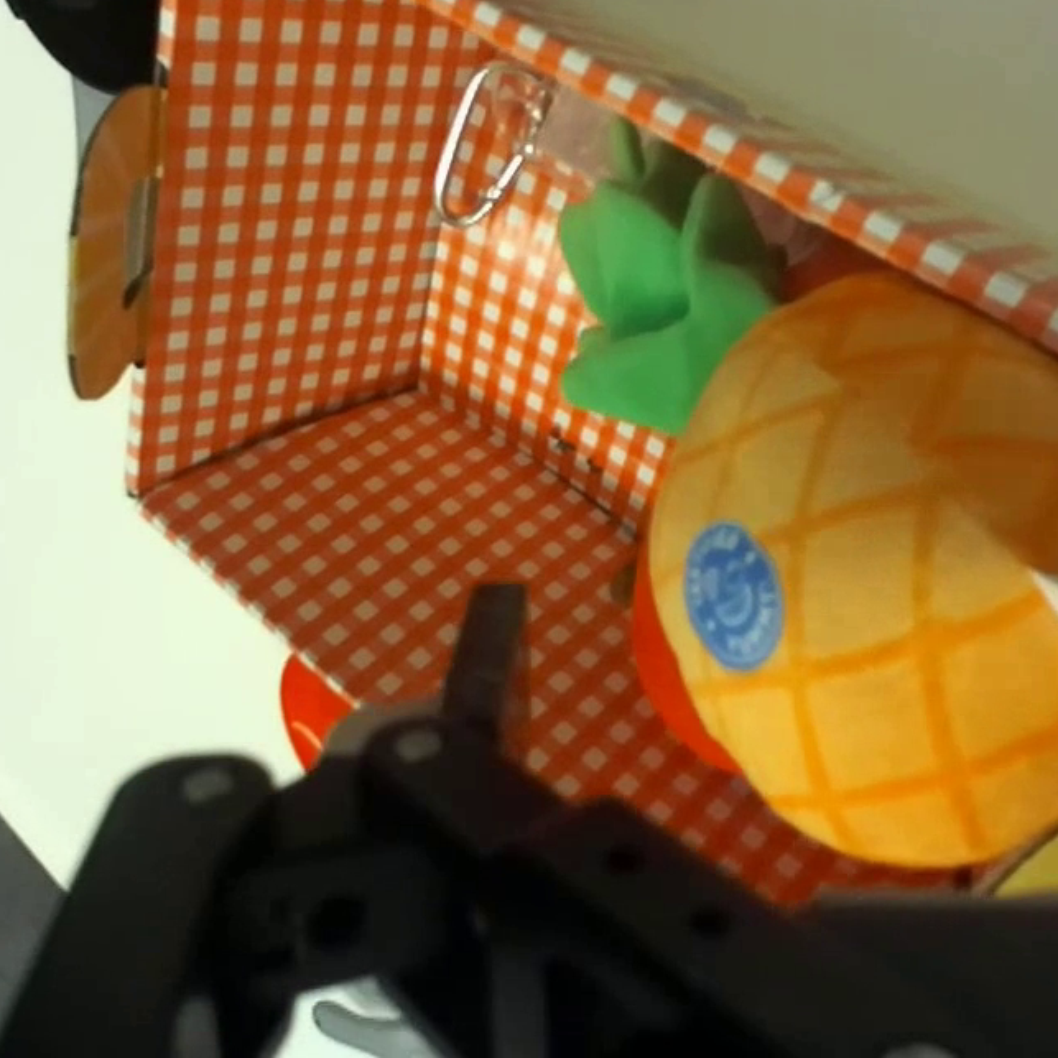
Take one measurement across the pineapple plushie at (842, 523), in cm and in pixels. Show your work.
Actual size ≈ 7.5 cm
Edge pixels: (719, 745), (962, 308)
Size in pixels = √((962 - 719)² + (745 - 308)²) = 500 px
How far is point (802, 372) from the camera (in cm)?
18.2
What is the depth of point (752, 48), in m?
0.294
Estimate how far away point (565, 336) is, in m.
0.344
